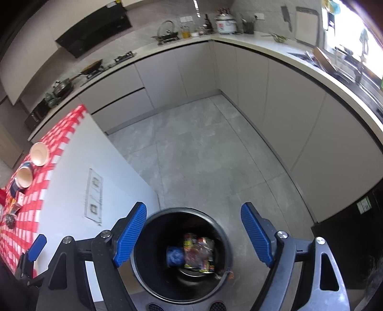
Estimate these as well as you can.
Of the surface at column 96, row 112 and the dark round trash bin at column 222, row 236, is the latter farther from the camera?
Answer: no
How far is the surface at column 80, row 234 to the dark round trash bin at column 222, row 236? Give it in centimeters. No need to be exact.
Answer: Close to 38 centimeters.
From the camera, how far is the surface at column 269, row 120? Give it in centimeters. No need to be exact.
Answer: Approximately 97 centimeters.
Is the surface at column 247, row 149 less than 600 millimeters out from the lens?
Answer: no
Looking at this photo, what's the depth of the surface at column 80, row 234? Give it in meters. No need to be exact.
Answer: Roughly 0.28 meters from the viewpoint.
